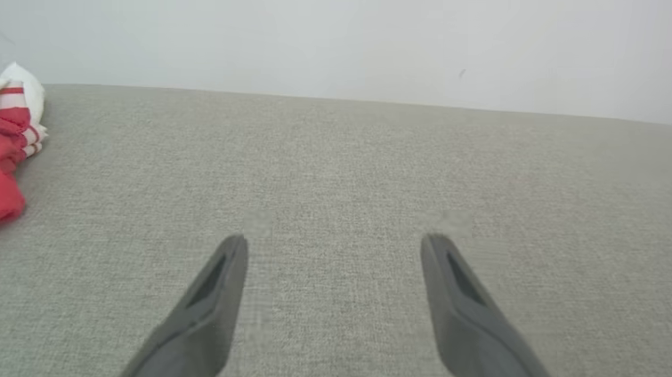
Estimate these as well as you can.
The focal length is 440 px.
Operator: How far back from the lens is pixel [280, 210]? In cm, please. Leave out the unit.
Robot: 26.0
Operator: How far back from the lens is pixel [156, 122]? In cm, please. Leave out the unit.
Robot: 35.7
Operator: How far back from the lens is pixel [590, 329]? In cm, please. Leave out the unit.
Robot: 20.8
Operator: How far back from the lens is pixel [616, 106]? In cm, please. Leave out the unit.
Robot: 66.3
